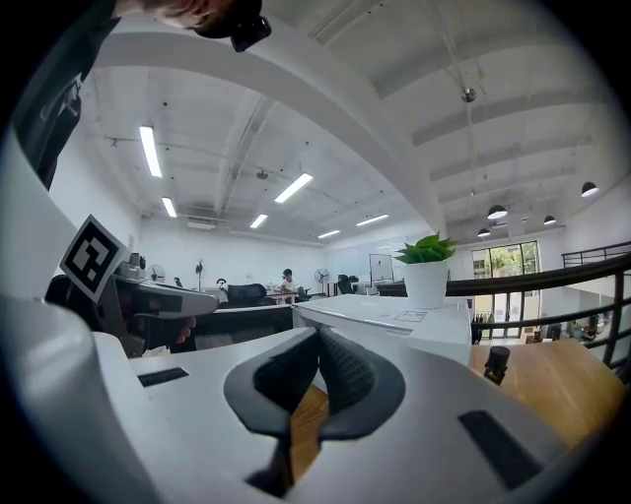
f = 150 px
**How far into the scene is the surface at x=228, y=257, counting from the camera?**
From where the picture was taken, the surface at x=228, y=257 is about 5.26 meters away.

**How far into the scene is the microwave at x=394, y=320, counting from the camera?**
From where the picture was taken, the microwave at x=394, y=320 is about 0.24 meters away.

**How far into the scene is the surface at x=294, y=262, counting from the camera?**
From where the picture was taken, the surface at x=294, y=262 is about 6.73 meters away.

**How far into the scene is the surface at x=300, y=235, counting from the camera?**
From where the picture was taken, the surface at x=300, y=235 is about 6.73 meters away.

